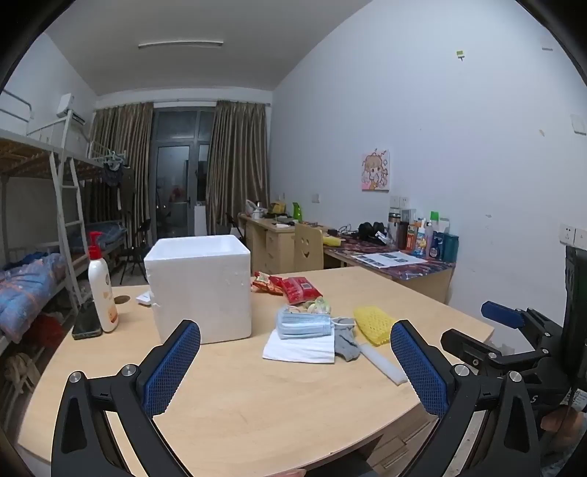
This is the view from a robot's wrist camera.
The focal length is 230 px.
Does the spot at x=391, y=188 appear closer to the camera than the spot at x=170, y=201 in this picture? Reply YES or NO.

YES

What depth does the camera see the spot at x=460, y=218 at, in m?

0.97 m

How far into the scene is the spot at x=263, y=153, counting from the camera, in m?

3.64 m

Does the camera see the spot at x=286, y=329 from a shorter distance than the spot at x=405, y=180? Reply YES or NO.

YES

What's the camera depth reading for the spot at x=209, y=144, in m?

3.33 m

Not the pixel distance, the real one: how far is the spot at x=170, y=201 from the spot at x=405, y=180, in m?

3.54 m

